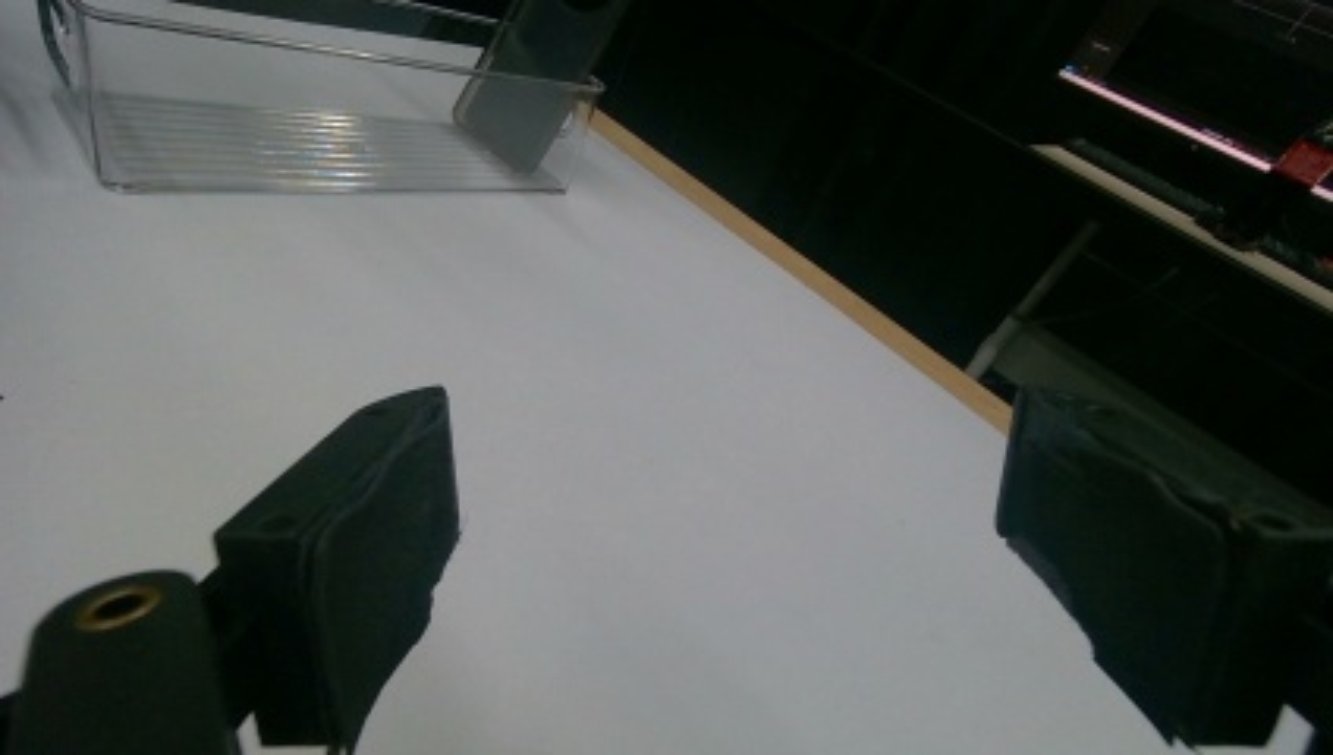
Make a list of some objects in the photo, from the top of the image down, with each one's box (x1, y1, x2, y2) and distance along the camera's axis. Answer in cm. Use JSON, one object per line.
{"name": "clear plastic bin", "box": [38, 0, 600, 192], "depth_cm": 28.0}
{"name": "black computer monitor", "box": [1059, 0, 1333, 170], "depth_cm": 127.2}
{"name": "black keyboard", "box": [1063, 138, 1217, 217], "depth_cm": 127.7}

